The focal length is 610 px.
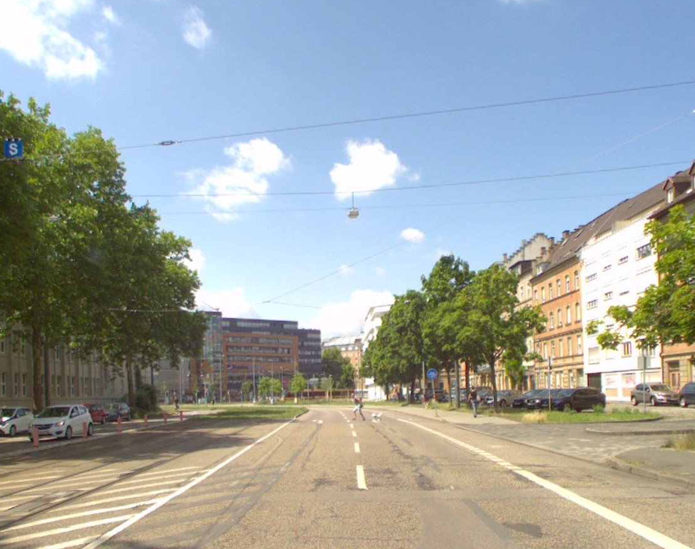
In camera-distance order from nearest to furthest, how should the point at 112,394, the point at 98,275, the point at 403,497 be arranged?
the point at 403,497, the point at 98,275, the point at 112,394

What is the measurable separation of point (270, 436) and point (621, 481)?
14893 millimetres

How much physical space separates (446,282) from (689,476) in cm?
3221

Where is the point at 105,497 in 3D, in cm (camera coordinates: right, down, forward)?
(-396, 354, 916)

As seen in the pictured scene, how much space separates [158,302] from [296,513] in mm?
41270

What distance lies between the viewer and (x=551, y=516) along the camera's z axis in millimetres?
7337

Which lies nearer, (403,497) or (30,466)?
(403,497)

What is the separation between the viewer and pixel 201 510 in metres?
7.76

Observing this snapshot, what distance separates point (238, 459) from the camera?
14249 mm

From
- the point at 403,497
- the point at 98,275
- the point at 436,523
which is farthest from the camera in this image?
the point at 98,275

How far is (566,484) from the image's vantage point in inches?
398

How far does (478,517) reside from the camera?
724cm

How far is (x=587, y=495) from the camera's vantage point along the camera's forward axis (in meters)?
8.97

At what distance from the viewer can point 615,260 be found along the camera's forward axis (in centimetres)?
5755

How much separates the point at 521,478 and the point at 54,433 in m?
19.6

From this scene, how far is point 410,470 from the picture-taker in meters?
12.0

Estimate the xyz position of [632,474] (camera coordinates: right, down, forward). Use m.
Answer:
(5.39, 3.77, 11.35)

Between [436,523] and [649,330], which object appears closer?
[436,523]

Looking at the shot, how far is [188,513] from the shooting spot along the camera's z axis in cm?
755

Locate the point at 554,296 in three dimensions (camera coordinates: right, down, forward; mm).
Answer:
(23270, 2796, 71057)

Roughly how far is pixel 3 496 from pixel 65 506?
196 cm

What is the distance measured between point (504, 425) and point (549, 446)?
35.8ft
